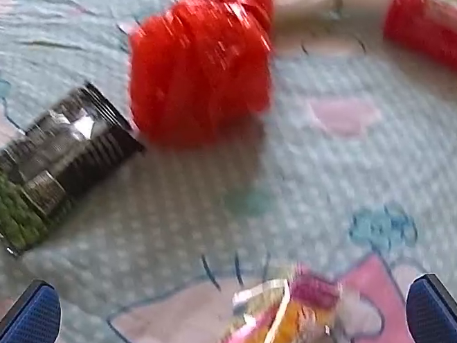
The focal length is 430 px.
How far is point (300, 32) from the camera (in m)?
0.245
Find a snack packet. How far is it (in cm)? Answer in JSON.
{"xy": [287, 315], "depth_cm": 12.7}
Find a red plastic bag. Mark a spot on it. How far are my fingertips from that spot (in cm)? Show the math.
Where the fingertips would meet: pixel (225, 281), depth ~ 13.1 cm
Red plastic bag: pixel (202, 55), depth ~ 16.7 cm
Ahead = object depth - fingertip depth = 16.7 - 13.1 = 3.6 cm
Right of the fingertips ~ -0.9 cm
Down from the fingertips ~ -8.1 cm
Straight-line distance = sqrt(ahead**2 + right**2 + down**2) = sqrt(3.6**2 + (-0.9)**2 + (-8.1)**2) = 8.9 cm
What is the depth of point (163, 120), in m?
0.179
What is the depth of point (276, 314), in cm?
12.7
